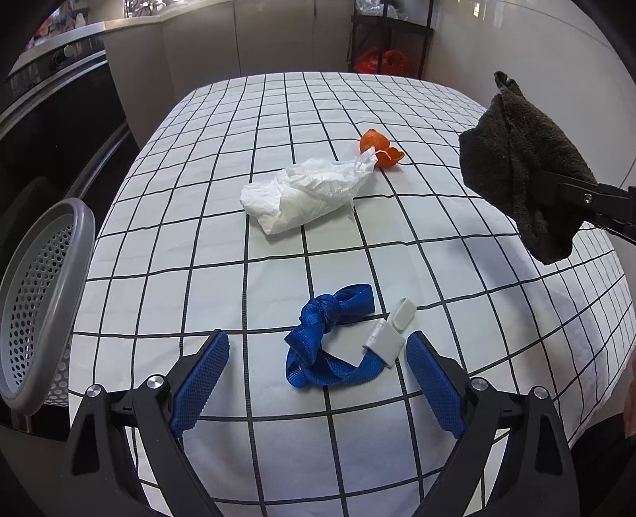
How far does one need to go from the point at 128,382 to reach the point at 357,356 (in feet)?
0.452

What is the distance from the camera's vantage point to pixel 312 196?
153 mm

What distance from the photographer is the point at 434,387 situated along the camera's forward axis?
0.259 ft

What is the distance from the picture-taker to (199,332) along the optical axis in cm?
12.3

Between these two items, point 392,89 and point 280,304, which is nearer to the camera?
point 280,304

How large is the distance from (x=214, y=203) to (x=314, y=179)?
0.087 m

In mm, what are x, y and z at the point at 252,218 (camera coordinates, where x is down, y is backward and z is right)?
(-35, -170, -48)

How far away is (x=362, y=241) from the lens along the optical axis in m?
0.159

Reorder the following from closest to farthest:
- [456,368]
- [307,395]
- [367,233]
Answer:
[456,368]
[307,395]
[367,233]

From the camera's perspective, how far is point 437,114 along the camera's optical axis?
30.7 centimetres

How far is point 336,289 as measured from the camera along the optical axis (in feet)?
0.459

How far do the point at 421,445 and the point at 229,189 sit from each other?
0.224 metres

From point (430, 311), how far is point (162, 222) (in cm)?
20.8

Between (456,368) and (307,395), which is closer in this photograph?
(456,368)

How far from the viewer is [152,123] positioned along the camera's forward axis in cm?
68.2

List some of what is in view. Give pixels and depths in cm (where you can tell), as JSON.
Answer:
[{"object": "crumpled white wrapper", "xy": [306, 195], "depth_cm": 15.2}, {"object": "white wall", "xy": [557, 80]}, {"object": "checked tablecloth", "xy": [223, 247], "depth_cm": 15.6}, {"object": "grey perforated basket", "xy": [40, 302]}, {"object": "knotted blue strap", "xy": [329, 334]}, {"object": "white clip", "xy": [387, 338], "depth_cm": 11.7}]

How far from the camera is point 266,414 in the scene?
0.331ft

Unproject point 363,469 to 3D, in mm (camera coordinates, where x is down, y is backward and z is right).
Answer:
(97, -85, 21)
